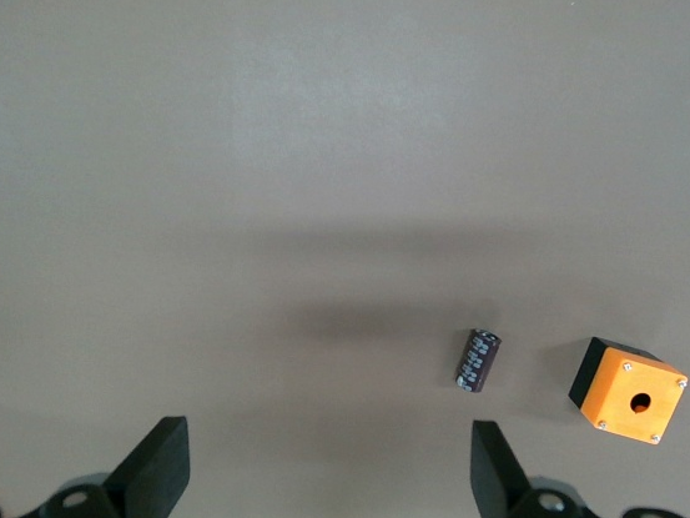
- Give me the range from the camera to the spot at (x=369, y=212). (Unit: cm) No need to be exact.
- Approximately 50 centimeters
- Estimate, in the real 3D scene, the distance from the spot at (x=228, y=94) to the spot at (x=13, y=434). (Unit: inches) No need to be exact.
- Approximately 18 inches
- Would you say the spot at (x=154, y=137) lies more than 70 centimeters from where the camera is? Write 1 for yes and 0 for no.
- 0
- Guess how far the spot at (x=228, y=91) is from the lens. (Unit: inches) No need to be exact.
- Approximately 19 inches
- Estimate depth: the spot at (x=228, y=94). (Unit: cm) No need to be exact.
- Approximately 48 centimeters
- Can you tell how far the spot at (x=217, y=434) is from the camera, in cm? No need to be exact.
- Approximately 56 centimeters
